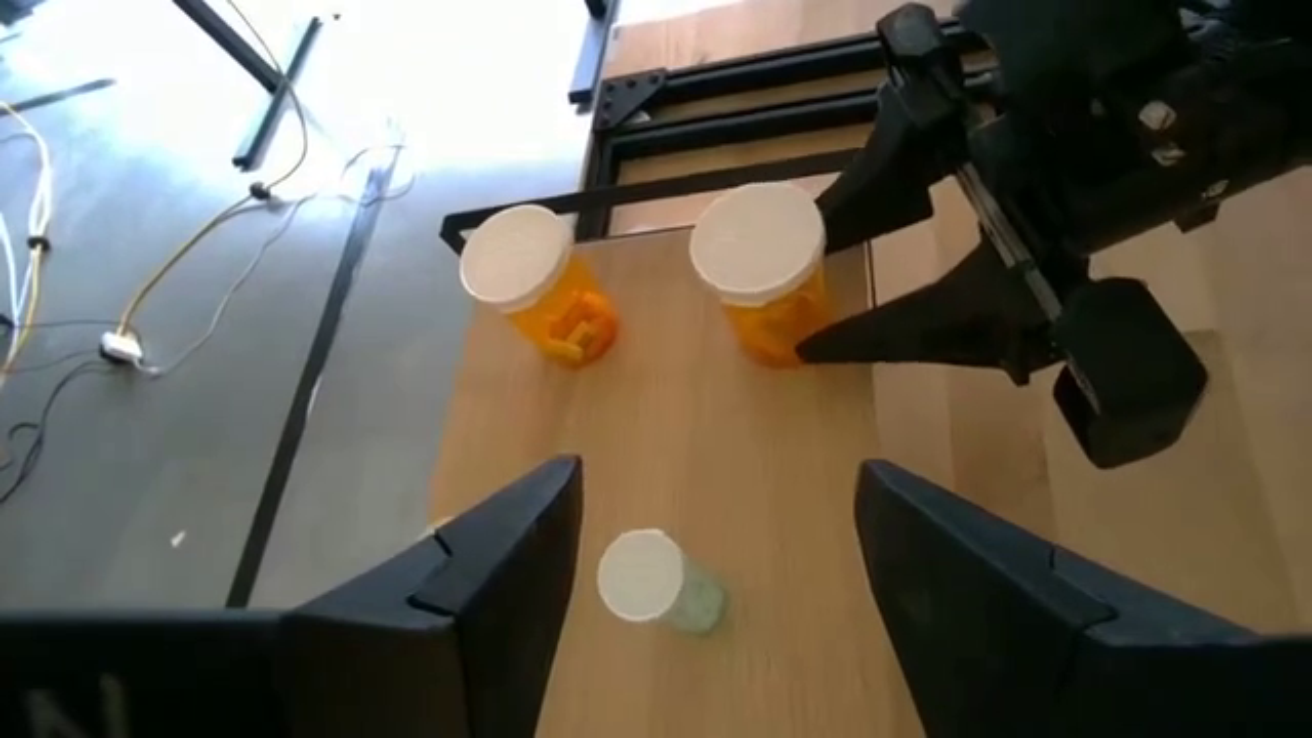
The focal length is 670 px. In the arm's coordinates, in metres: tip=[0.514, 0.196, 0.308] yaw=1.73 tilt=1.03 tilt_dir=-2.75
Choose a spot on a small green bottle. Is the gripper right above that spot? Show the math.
Small green bottle: pixel (657, 581)
Going straight down, the gripper lands at: (857, 684)
Gap right in the picture ≈ -0.046 m
Gap up in the picture ≈ 0.020 m
Picture right, in the arm's axes = (cos(yaw), sin(yaw)) = (cos(1.73), sin(1.73)) = (-0.159, 0.987)
Picture up, in the arm's axes = (-sin(yaw), cos(yaw)) = (-0.987, -0.159)
Move = gap right * picture right + gap up * picture up = -0.046 * (-0.159, 0.987) + 0.020 * (-0.987, -0.159) = (-0.012, -0.049) m
Goal = tip + move = (0.514, 0.196) + (-0.012, -0.049) = (0.502, 0.147) m
Length of the move = sqrt((-0.012)^2 + (-0.049)^2) = 0.050 m
Lined up (within 0.02 m)? 0.050 >= 0.02, so no
